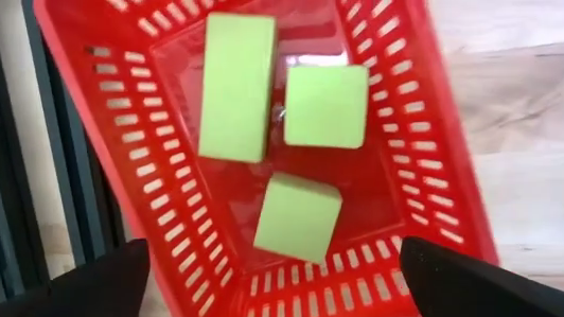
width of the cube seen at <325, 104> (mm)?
Something like 29 millimetres.

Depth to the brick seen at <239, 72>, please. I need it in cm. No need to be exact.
14 centimetres, roughly.

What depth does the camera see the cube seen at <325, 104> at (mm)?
It's 127 millimetres away.

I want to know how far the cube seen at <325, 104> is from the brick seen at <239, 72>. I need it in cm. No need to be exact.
Just about 4 centimetres.

